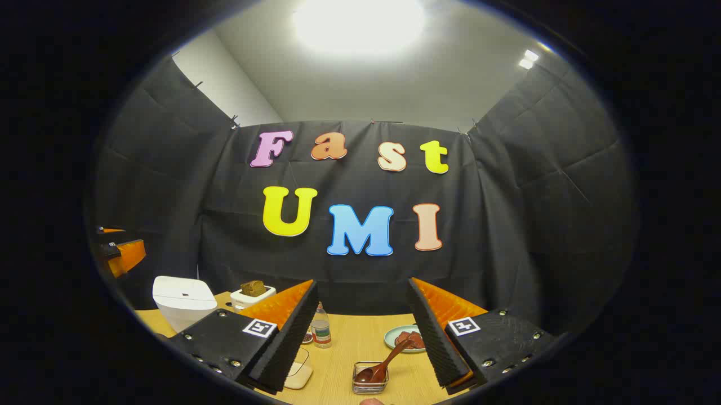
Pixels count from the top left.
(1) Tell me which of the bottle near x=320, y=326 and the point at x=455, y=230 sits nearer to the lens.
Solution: bottle near x=320, y=326
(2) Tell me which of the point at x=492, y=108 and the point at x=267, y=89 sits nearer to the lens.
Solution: point at x=492, y=108
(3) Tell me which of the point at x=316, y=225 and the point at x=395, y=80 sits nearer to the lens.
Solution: point at x=316, y=225
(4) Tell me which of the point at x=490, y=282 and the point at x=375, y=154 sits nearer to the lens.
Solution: point at x=490, y=282
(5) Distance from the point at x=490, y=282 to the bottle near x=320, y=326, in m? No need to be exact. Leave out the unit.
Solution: 0.84
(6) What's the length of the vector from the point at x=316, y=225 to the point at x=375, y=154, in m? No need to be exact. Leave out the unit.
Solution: 0.62
